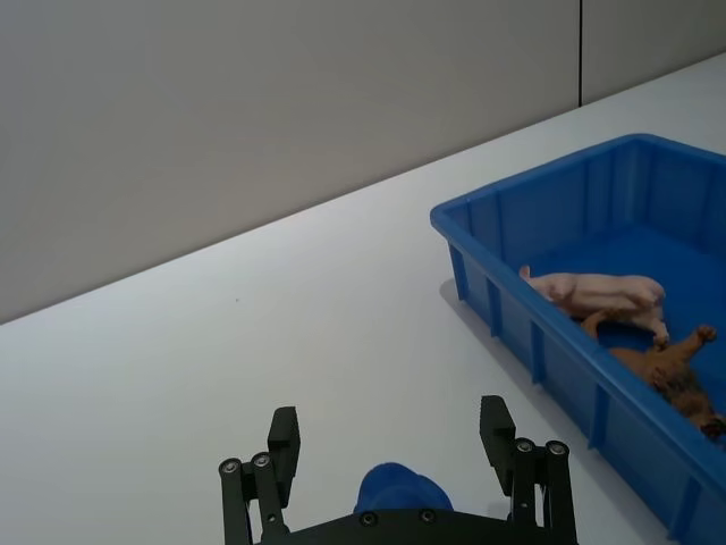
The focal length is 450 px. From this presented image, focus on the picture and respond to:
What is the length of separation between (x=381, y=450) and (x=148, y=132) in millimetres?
387

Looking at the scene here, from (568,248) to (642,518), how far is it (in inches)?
7.75

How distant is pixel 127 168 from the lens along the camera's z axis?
1.494 feet

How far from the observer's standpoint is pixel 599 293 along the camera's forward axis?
10.10 inches

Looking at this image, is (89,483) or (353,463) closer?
(353,463)

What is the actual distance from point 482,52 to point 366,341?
0.400 m

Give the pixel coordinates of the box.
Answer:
(533, 187)

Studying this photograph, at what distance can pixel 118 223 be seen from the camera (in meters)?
0.476

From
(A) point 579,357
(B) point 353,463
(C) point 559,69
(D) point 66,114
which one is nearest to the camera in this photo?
(A) point 579,357

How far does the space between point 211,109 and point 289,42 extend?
4.16 inches

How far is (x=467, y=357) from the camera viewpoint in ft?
0.917

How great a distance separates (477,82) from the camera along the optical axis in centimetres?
54.3

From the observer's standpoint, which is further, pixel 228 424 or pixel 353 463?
pixel 228 424

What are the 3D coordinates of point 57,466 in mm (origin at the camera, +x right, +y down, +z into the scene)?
(-192, 125, 276)

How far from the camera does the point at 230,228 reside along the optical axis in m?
0.521

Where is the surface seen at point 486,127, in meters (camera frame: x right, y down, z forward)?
(0.156, -0.177, 0.574)

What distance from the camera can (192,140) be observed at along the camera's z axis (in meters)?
0.465

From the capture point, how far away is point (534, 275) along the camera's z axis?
0.322m
